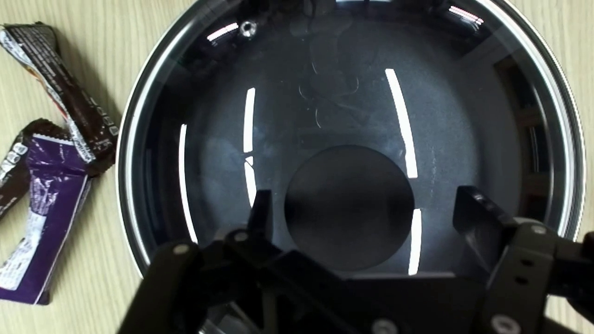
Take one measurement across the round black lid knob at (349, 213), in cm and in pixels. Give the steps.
Actual size ≈ 5.5 cm
Endpoints: (349, 145), (349, 271)
Apparent size = 271 - 145 = 126 px
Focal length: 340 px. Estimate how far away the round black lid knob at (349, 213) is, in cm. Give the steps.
Distance = focal length * actual size / apparent size = 340 * 5.5 / 126 = 14.8 cm
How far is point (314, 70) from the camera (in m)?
0.26
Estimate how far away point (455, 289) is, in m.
0.09
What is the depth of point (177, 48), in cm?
20.6
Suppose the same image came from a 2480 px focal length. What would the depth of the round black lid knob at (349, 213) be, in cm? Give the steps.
Distance = focal length * actual size / apparent size = 2480 * 5.5 / 126 = 108.3 cm
